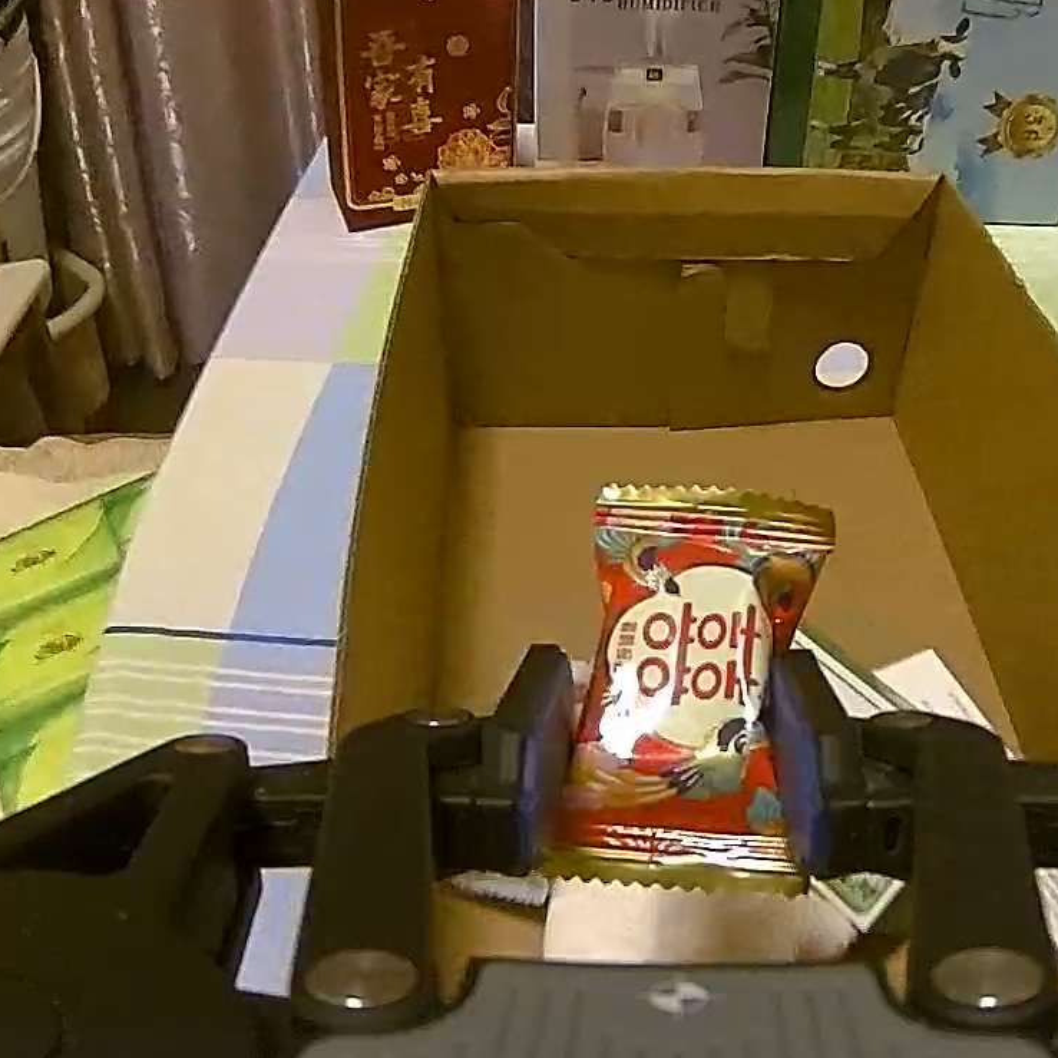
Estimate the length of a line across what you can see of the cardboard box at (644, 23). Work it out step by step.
Physical size ≈ 13.0 cm
Endpoints: (535, 19), (772, 28)
Size in pixels = √((772 − 535)² + (28 − 19)²) = 237 px
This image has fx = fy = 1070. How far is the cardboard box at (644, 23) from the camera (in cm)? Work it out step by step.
Depth = focal length × physical size / size in pixels = 1070 × 13.0 / 237 = 58.7 cm
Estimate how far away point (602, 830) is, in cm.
13.7
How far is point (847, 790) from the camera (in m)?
0.102
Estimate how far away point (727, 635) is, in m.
0.154
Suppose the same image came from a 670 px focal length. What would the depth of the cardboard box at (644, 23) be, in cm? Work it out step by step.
Depth = focal length × physical size / size in pixels = 670 × 13.0 / 237 = 36.8 cm
